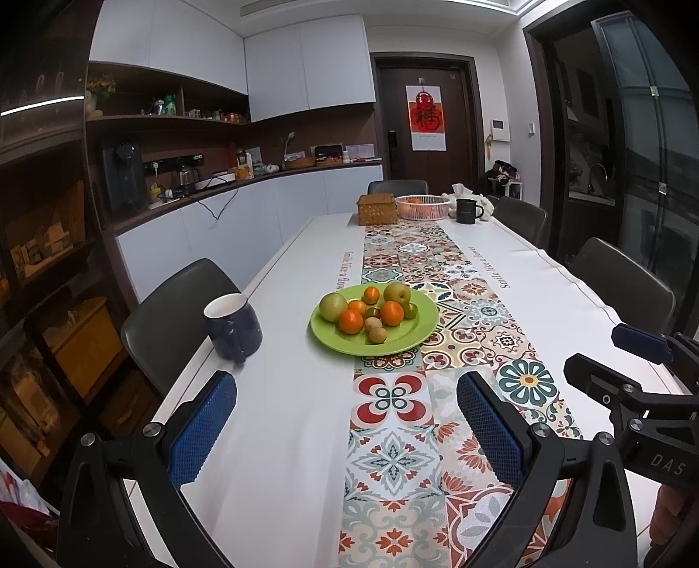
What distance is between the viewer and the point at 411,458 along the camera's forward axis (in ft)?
0.792

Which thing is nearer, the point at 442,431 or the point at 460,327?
the point at 442,431

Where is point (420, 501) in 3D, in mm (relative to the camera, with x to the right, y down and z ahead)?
(70, 196, 196)

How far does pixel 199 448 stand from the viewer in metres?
0.074

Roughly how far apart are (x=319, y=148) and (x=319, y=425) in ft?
7.477

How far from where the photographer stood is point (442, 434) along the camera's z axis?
261 millimetres

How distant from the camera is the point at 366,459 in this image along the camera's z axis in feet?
0.812

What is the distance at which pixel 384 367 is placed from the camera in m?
0.370

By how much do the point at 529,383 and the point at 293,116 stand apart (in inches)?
92.14

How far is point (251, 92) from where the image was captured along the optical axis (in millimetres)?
1628

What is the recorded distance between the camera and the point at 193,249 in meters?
1.090

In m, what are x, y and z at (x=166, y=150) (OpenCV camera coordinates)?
(-1.146, -0.929, 1.235)

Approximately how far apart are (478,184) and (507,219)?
1.491 metres

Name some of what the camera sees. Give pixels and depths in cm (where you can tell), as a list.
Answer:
- wicker box [377, 209]: 103.0 cm
- green plate [419, 336]: 39.4 cm
- dark blue mug [233, 327]: 37.2 cm
- black mug [468, 210]: 96.5 cm
- white wire basket [422, 206]
- patterned runner [392, 455]: 24.8 cm

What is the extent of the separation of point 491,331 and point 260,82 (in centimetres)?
234.9

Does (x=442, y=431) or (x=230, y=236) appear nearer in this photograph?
(x=442, y=431)

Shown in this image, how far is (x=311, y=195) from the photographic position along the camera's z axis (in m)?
2.046

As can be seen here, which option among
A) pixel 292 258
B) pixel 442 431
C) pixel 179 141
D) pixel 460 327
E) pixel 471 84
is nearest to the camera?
pixel 442 431
